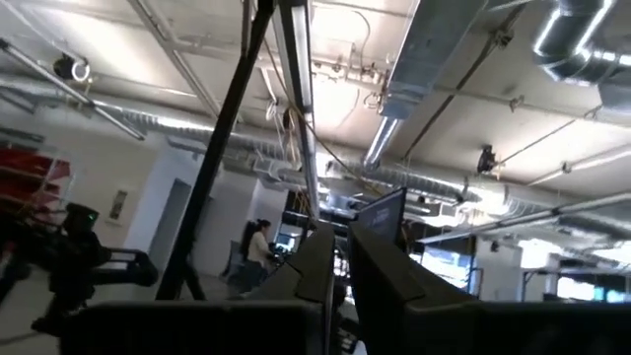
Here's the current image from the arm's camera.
Give me the range from the camera to the spot at pixel (353, 113).
A. 0.9m B. 1.7m C. 3.3m
C
What's the range from the camera to the spot at pixel (81, 33)?
A. 3.0m B. 1.7m C. 0.9m
A
what is distance of the spot at pixel (613, 163) to the camera
A. 0.3m B. 2.9m C. 0.6m D. 1.3m
B
For this image, determine the depth of the spot at pixel (177, 186).
A. 2.9m B. 4.6m
B
